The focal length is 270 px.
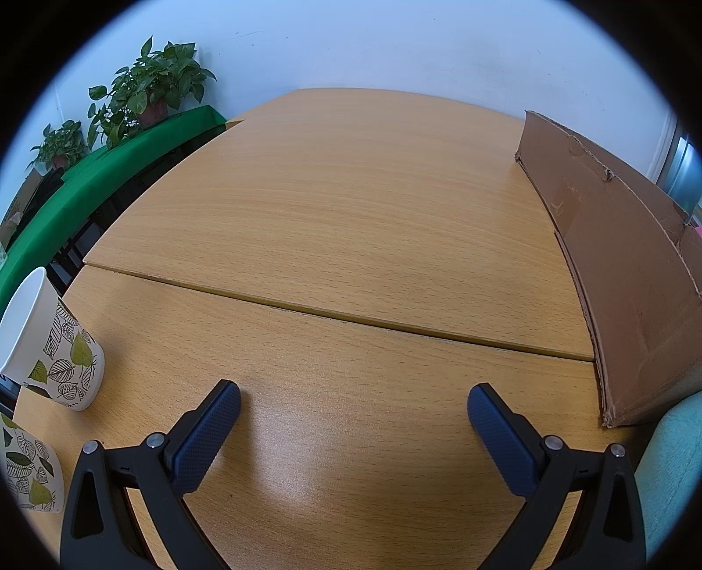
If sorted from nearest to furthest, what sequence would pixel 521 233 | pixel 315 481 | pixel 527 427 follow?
pixel 527 427
pixel 315 481
pixel 521 233

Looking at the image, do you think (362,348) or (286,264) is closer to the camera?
(362,348)

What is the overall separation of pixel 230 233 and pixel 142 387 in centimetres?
12.2

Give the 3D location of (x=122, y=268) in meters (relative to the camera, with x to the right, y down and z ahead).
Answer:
(-0.193, -0.027, 0.163)

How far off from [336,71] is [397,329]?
31.89 inches

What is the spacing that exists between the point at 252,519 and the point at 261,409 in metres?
0.051

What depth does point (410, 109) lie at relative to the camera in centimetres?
42.4

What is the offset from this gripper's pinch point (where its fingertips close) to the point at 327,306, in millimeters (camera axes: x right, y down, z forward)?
(-14, -32, 11)

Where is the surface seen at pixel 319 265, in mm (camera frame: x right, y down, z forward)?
(-20, -21, 158)

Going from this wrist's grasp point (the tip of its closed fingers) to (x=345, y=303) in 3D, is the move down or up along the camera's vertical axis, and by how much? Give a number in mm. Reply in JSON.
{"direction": "up", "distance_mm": 34}

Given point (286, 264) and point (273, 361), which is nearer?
point (273, 361)

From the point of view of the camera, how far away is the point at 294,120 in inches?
14.17

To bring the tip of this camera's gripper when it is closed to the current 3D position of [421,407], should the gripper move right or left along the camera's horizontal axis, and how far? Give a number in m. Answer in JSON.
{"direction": "right", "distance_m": 0.030}

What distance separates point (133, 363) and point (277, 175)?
0.664ft

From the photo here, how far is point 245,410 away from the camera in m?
0.108

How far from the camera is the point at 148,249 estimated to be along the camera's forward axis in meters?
0.175

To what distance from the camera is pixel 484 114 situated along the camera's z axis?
0.484 meters

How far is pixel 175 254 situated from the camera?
16.8 cm

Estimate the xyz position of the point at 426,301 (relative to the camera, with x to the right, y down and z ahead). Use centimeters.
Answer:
(3.9, 0.0, 14.3)

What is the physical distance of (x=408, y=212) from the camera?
0.632ft

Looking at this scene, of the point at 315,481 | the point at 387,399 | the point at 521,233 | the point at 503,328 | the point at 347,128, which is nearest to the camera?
the point at 315,481

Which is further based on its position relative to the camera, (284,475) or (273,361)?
(273,361)

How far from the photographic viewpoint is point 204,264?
16.1cm

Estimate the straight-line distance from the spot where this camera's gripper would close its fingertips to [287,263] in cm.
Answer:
7.6

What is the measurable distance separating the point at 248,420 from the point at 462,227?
0.183 metres

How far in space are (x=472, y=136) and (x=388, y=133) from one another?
149 millimetres

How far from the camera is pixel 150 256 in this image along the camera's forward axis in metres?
0.169
